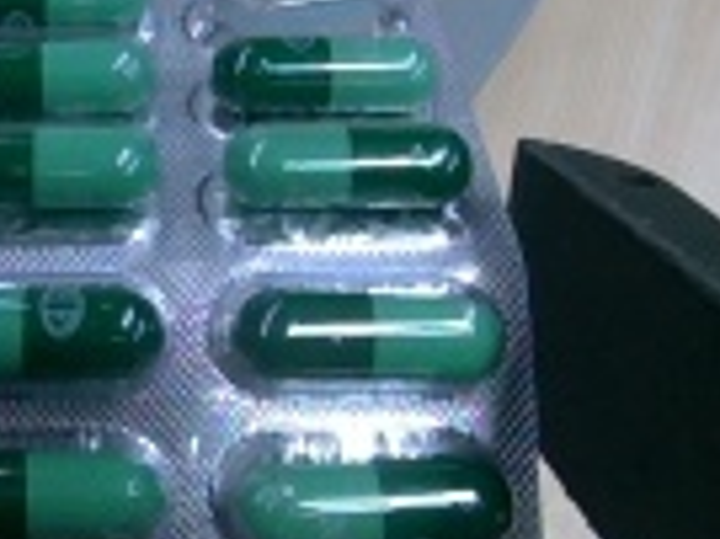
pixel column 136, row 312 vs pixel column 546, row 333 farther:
pixel column 546, row 333
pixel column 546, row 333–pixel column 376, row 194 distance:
21 millimetres
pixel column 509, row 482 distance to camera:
84 millimetres
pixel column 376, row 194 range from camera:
86 millimetres
